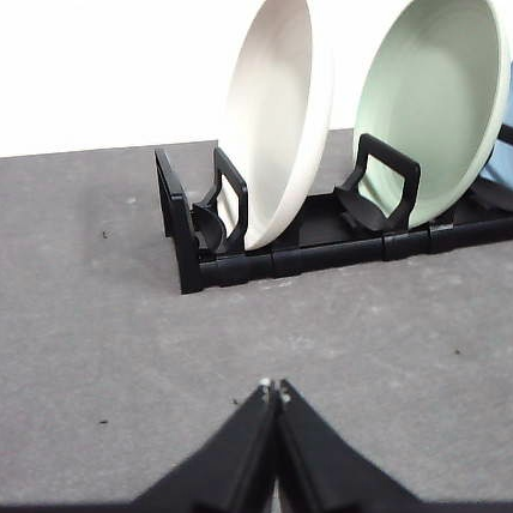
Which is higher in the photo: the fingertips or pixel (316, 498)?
In the photo, the fingertips appear higher than pixel (316, 498).

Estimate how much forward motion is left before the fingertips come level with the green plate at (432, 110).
Around 40.4 centimeters forward.

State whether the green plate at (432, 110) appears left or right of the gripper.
The green plate at (432, 110)? right.

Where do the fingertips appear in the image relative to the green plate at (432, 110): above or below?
In the image, the fingertips are below the green plate at (432, 110).

